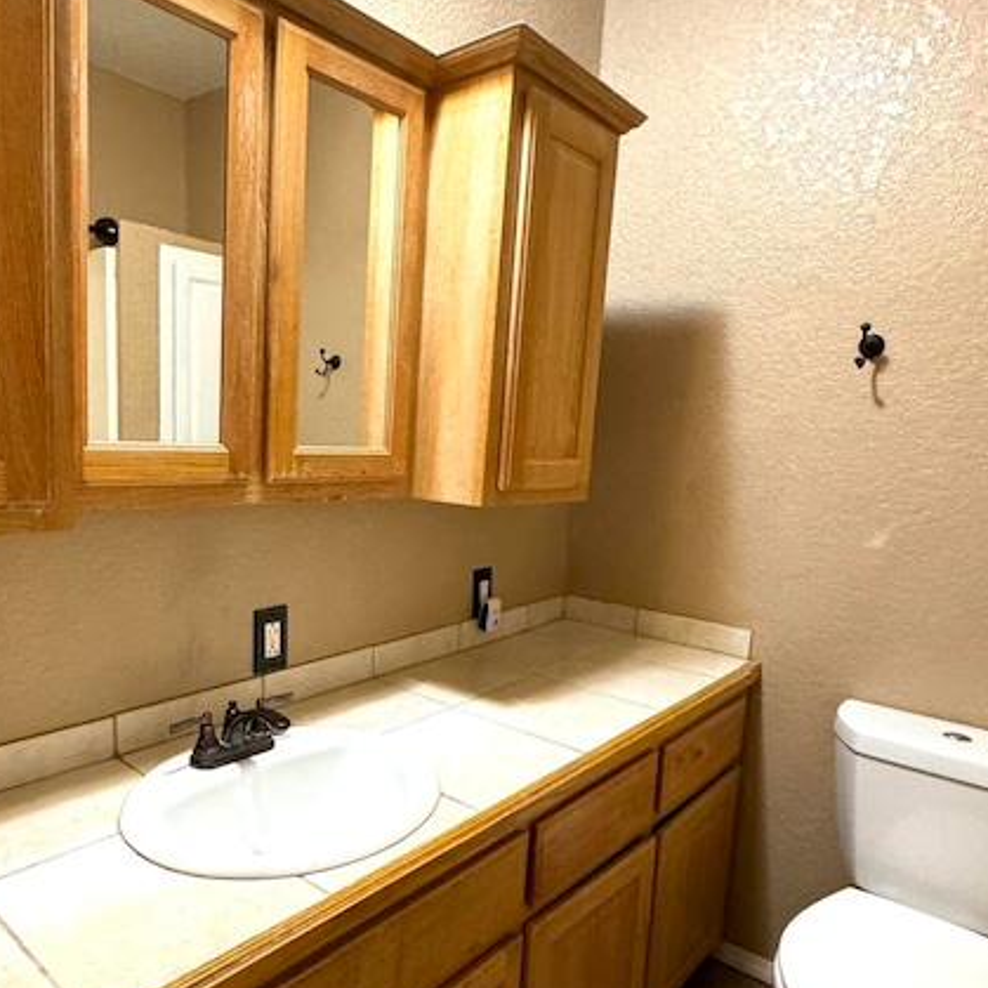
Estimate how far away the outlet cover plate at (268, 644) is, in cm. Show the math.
Edges: (269, 606), (269, 674)
Physical size: about 13.0 cm
Size in pixels = 674 - 606 = 68 px
Focal length: about 790 px
Depth = focal length * physical size / size in pixels = 790 * 13.0 / 68 = 151.0 cm
